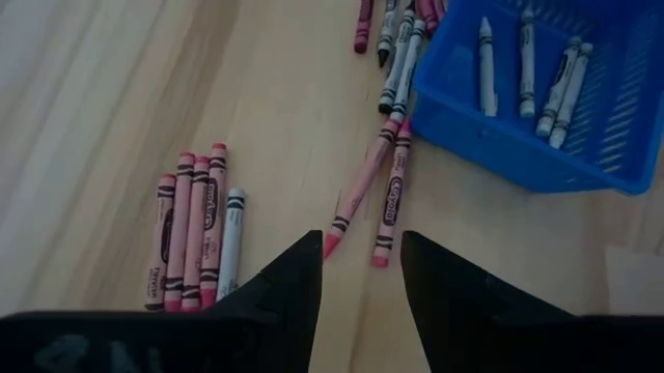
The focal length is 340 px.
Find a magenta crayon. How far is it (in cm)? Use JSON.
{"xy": [211, 259], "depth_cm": 17.3}
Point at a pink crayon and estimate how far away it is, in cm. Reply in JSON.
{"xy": [395, 185], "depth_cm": 18.9}
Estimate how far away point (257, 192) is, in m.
0.19
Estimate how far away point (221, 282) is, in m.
0.17
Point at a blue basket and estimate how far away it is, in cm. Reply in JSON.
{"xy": [605, 159], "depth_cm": 17.1}
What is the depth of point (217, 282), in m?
0.17
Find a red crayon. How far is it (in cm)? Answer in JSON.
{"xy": [363, 30], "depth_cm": 22.1}
